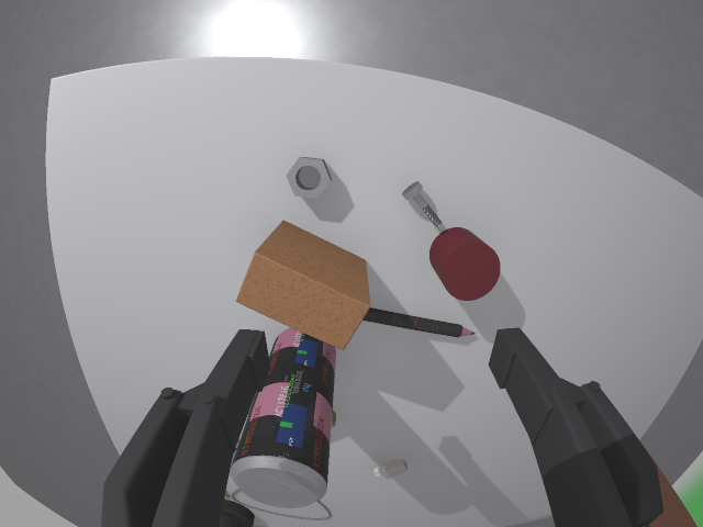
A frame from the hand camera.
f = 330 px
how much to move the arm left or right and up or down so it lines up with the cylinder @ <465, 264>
57 millimetres to the right; 11 millimetres up

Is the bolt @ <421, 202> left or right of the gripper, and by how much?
31 millimetres to the right

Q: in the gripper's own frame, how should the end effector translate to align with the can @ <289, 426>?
46 millimetres to the left; 54 millimetres down

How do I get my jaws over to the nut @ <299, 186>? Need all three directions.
50 millimetres to the left; 54 millimetres up; 100 millimetres forward

